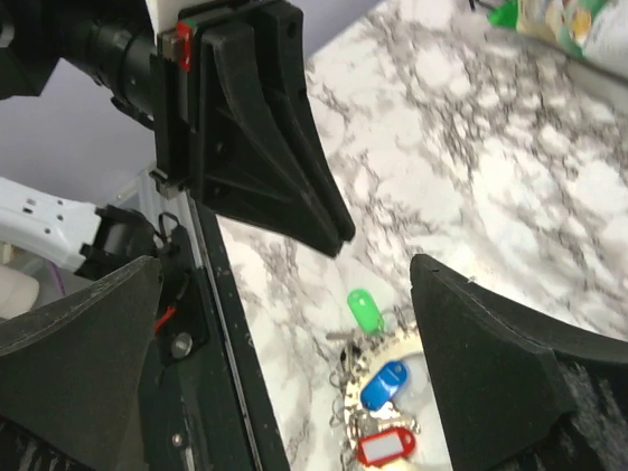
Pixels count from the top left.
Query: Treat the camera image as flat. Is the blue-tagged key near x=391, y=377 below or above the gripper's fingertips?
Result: Below
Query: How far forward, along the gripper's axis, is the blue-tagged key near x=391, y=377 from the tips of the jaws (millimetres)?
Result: 48 millimetres
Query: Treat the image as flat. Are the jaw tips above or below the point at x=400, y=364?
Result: Above
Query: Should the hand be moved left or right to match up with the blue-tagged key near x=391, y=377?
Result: Right
